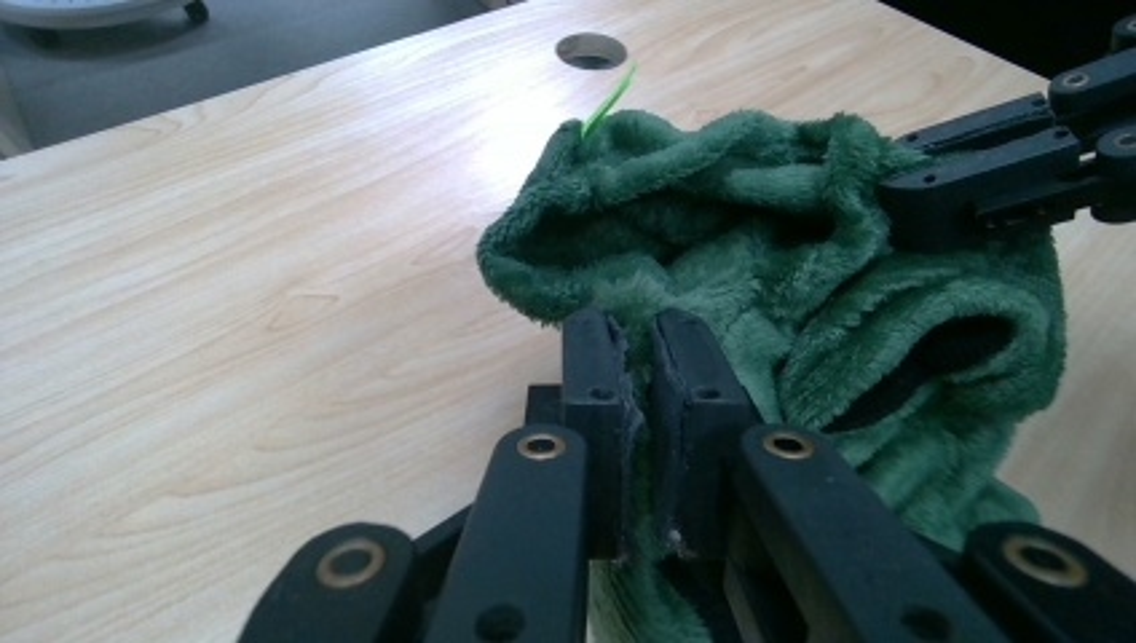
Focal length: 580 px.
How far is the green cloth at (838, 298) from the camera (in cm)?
15.0
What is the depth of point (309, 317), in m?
0.256
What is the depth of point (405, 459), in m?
0.219
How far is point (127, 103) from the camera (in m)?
1.260
